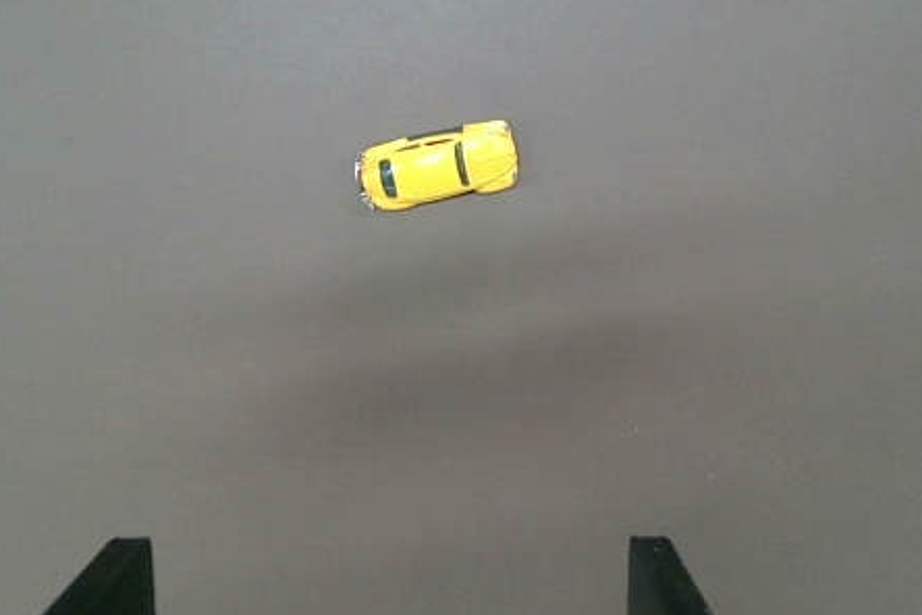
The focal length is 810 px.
How far must the fingertips go to be at the yellow beetle car at column 408, row 173?
(a) 18.8 centimeters
(b) 38.7 centimeters
(c) 4.4 centimeters
(d) 9.1 centimeters
b
